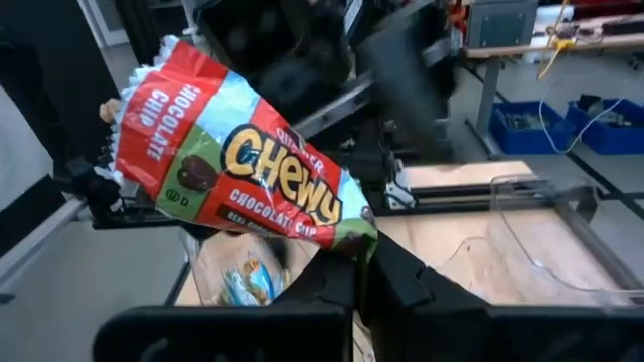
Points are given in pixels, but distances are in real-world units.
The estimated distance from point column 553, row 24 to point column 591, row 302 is 2.3 m.
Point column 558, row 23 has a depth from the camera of 2.1 m.
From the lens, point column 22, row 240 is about 1.9 m away.
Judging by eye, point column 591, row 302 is 0.5 m from the camera.
